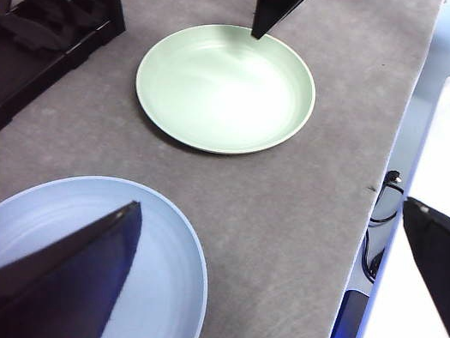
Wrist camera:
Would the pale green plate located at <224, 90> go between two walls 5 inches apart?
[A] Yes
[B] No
B
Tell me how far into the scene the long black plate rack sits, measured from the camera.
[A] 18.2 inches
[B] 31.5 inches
A
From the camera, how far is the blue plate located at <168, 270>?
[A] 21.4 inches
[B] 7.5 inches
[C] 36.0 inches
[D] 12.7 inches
D
